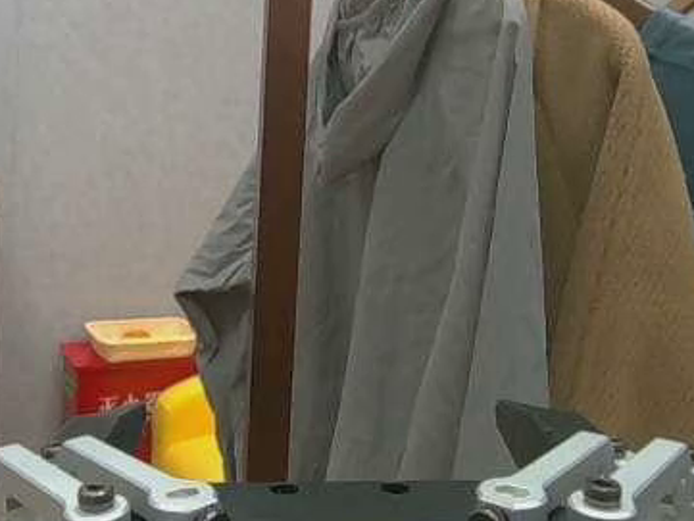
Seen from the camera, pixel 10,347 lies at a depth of 1982 millimetres.
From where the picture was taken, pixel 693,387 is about 418 millimetres away.
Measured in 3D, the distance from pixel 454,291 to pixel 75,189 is 1749 millimetres.
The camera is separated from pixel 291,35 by 566 millimetres.
